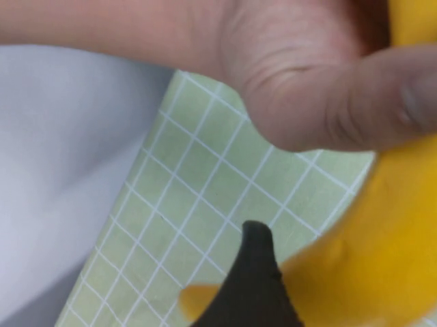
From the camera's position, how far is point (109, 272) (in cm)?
52.9

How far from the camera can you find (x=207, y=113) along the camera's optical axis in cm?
43.2

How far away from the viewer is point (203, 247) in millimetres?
448

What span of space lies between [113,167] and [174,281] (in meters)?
0.23

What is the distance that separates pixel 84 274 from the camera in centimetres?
55.6

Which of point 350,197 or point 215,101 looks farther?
point 215,101

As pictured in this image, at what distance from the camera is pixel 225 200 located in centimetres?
42.9

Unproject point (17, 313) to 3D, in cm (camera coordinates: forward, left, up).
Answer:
(66.2, 31.6, -22.4)

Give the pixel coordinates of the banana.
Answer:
[383,259]

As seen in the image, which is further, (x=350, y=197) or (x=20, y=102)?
(x=20, y=102)

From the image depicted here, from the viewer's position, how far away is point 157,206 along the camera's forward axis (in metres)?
0.48

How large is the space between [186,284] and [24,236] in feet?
0.89

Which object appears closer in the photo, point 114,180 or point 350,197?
point 350,197

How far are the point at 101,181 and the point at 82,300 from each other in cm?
17.5

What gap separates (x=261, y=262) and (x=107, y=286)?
48.4cm

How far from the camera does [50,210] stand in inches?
23.49

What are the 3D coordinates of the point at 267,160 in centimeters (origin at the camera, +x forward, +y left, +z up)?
(39.9, -5.0, 1.1)

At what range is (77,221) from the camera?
64.3 cm
